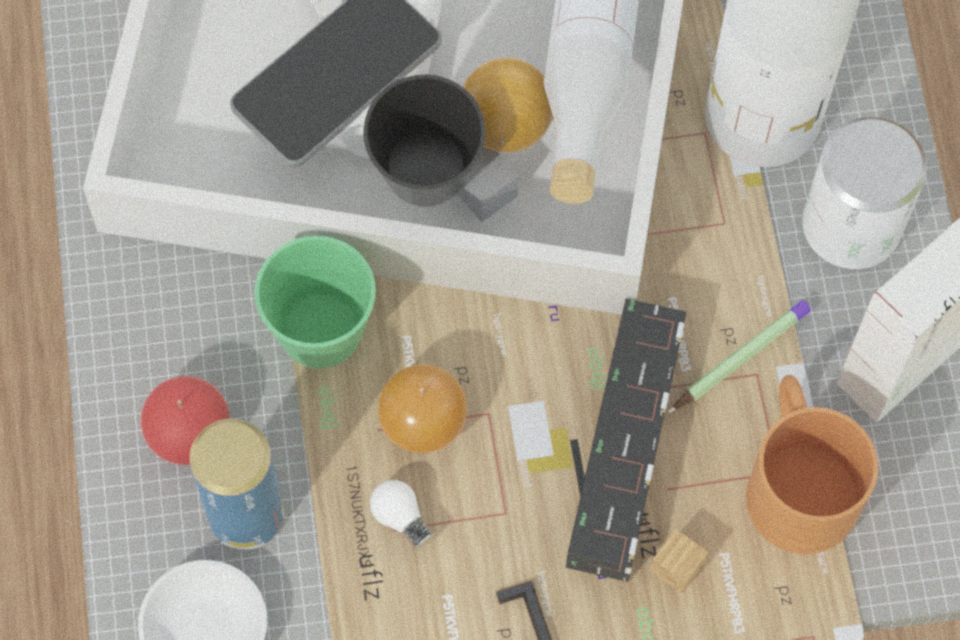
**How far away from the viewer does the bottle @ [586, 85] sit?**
The depth is 5.5 feet.

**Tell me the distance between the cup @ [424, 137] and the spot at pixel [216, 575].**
It comes to 1.2 feet.

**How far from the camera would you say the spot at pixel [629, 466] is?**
I'd say 5.5 feet.

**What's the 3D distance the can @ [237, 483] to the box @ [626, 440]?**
It's about 0.9 feet.

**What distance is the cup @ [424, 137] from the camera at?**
Depth: 5.7 feet.

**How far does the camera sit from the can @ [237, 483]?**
5.1 feet.

